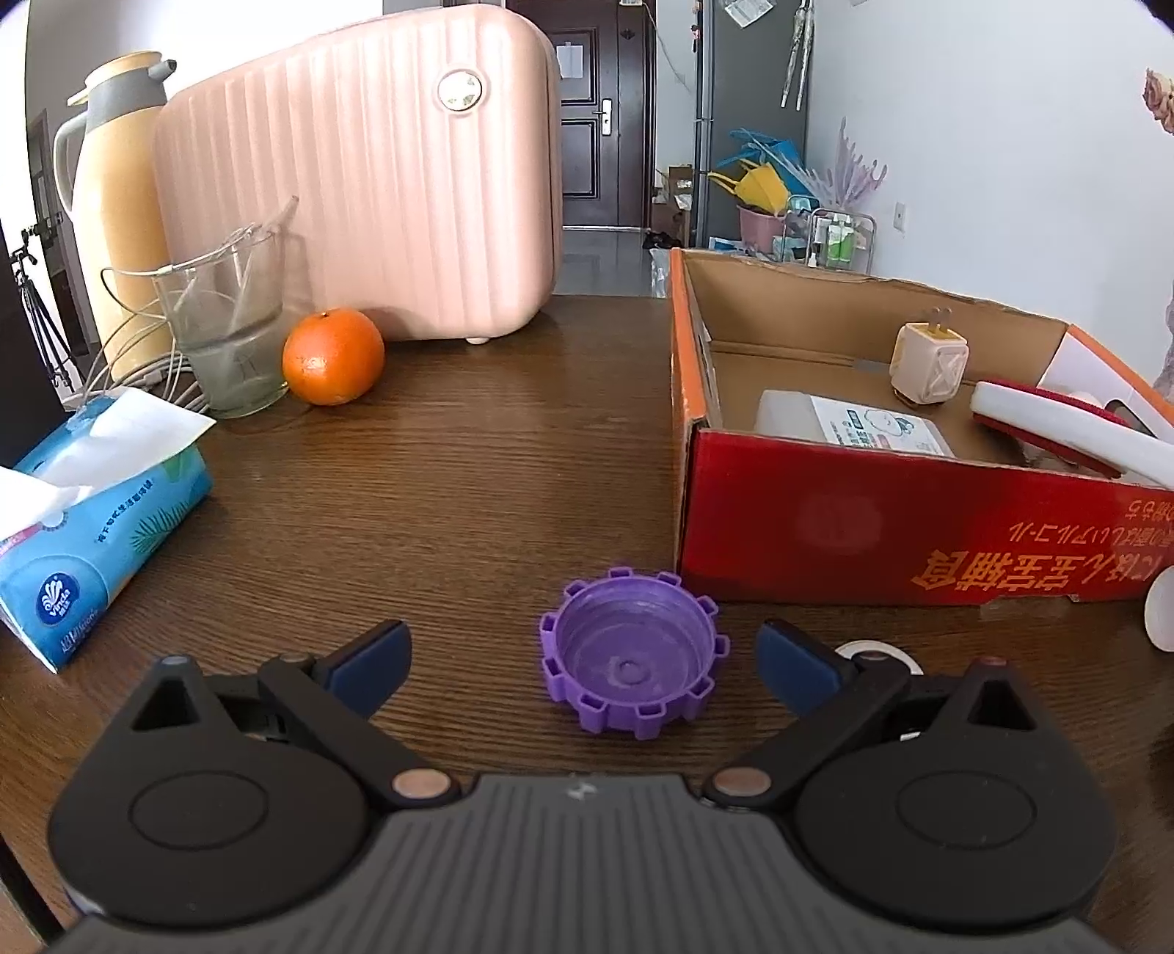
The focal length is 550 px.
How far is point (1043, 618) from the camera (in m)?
0.170
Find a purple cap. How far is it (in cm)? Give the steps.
Location: (632, 672)
Endpoints: (540, 640), (717, 665)
Size in the image = sqrt((717 - 540)^2 + (665 - 640)^2) = 179 px
True size ≈ 5.2 cm
Distance from the camera = focal length * true size / size in the image = 550 * 5.2 / 179 = 16.0 cm
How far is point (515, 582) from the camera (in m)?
0.203
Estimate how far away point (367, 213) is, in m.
0.304
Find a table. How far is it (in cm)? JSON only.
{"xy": [440, 470], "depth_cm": 26.1}
